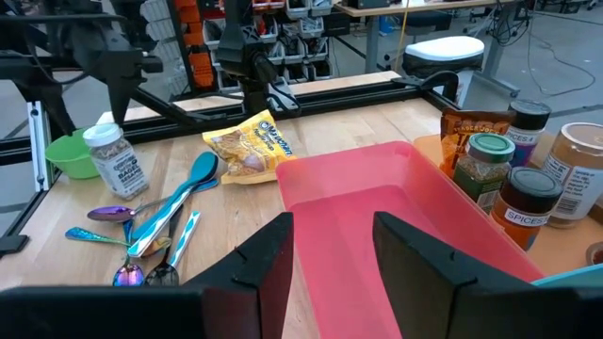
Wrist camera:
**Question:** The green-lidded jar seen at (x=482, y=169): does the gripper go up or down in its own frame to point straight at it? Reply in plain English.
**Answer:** For pointing at the green-lidded jar seen at (x=482, y=169), the required vertical shift in gripper coordinates is down.

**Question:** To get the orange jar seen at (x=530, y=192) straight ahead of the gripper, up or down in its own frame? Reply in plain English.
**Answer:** In the gripper frame, the vertical direction toward the orange jar seen at (x=530, y=192) is down.

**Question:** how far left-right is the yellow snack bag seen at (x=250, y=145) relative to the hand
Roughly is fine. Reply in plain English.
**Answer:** The side-to-side move that centers the gripper on the yellow snack bag seen at (x=250, y=145) is 0.09 m left.

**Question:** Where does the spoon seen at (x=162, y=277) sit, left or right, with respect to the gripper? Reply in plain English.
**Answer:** Compared with the jaws, the spoon seen at (x=162, y=277) is off to the left.

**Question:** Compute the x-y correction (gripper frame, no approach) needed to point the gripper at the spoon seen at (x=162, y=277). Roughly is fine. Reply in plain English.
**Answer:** The in-plane displacement from the gripper axis to the spoon seen at (x=162, y=277) amounts to 0.16 m left and 0.17 m down.

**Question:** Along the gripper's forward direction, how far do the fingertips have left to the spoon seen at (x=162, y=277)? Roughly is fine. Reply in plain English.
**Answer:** Only counting the approach direction, the spoon seen at (x=162, y=277) is forward of the fingertip plane by 0.17 m.

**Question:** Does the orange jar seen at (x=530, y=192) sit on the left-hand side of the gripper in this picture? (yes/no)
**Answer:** No.

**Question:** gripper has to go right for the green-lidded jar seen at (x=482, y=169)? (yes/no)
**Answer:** Yes.

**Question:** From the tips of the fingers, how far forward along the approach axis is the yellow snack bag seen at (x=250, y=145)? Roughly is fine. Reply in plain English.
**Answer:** Counting only the direction the gripper points, the yellow snack bag seen at (x=250, y=145) is ahead of the jaw tips by 0.35 m.

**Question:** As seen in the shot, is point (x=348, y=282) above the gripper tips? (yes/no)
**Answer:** No.

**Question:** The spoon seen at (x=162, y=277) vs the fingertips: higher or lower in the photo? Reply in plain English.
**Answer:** The spoon seen at (x=162, y=277) is lower in the photo.

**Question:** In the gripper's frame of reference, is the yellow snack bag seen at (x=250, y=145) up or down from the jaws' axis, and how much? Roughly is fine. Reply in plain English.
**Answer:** For the arm to point straight at the yellow snack bag seen at (x=250, y=145), its up/down shift in the gripper frame is 0.07 m down.

